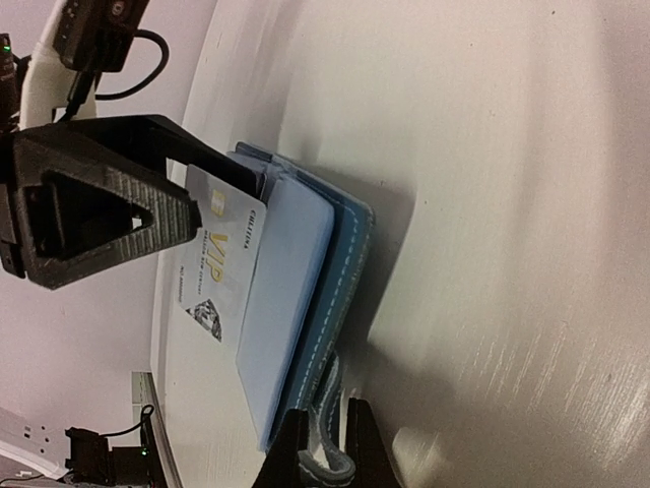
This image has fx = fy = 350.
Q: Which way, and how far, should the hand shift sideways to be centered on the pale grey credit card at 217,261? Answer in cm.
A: Left 4.5 centimeters.
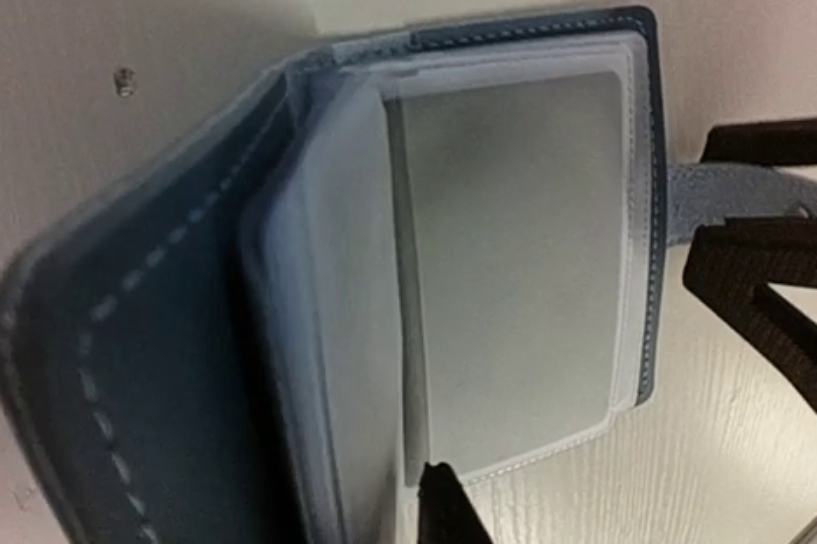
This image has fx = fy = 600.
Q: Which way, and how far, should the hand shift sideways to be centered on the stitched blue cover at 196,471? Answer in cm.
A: Left 1.5 centimeters.
